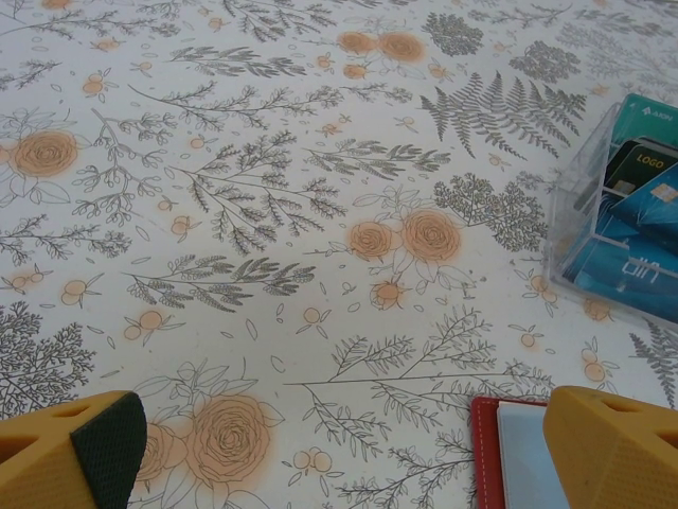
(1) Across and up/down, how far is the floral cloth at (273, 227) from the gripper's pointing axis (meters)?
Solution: left: 0.043; down: 0.028
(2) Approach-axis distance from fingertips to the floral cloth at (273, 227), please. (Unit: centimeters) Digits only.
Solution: 18.1
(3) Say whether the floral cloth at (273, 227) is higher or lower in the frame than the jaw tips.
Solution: higher
